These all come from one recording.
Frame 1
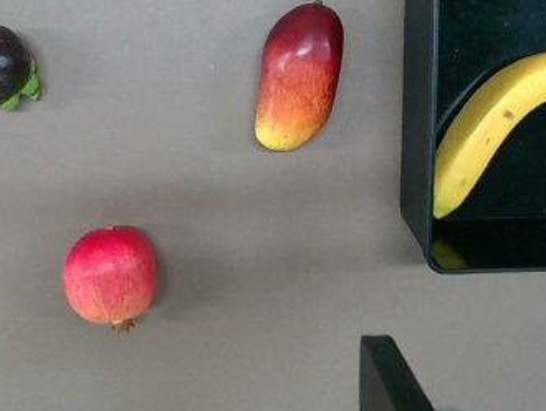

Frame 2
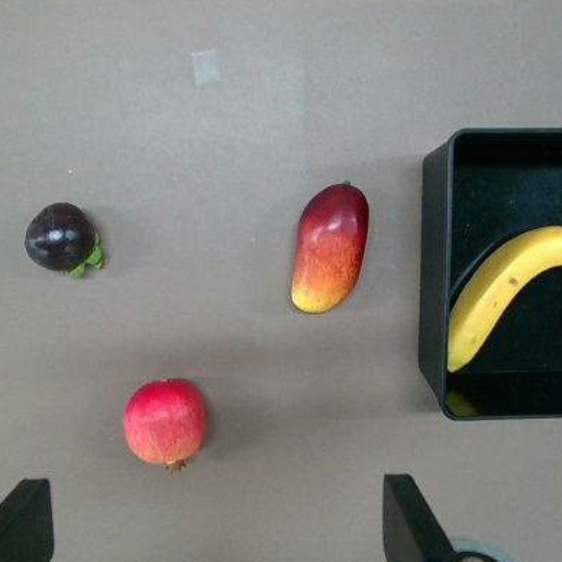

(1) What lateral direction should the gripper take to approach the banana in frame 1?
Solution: Right.
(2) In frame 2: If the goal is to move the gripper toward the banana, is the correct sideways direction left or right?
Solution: Right.
